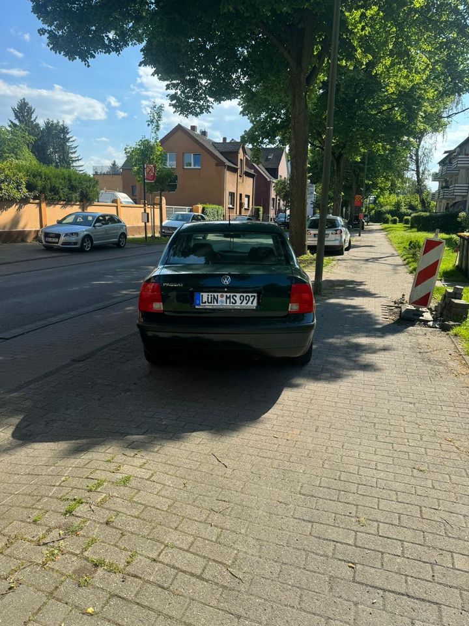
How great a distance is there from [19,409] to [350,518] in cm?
286

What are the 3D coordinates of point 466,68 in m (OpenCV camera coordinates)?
(8.28, -8.72, 16.38)

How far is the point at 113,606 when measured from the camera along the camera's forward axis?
1946 mm

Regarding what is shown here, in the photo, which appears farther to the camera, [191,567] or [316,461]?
[316,461]

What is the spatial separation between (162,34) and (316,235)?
11054 mm

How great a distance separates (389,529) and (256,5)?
11903mm

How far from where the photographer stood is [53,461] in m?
3.08

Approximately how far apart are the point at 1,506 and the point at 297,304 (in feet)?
9.09

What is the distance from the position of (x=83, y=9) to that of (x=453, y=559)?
45.7ft

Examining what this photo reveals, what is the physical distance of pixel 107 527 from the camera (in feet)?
7.91

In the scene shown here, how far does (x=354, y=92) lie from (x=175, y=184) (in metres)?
29.9

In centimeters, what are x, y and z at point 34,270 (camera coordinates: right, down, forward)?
(-577, -121, 1319)

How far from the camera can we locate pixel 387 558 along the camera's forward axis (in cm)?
228

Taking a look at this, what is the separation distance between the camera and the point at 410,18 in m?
12.7

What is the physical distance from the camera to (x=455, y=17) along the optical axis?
12.9m

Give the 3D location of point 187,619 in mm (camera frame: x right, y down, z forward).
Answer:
(-193, 1270, 1897)

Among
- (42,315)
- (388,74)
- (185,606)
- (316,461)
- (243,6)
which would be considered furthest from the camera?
(388,74)

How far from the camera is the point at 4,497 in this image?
270 centimetres

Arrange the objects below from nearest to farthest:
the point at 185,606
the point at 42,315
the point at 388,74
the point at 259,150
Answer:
1. the point at 185,606
2. the point at 42,315
3. the point at 388,74
4. the point at 259,150

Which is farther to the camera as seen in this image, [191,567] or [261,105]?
[261,105]

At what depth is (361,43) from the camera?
14086 mm

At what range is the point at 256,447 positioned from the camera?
334 cm

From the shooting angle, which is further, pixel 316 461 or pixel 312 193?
pixel 312 193
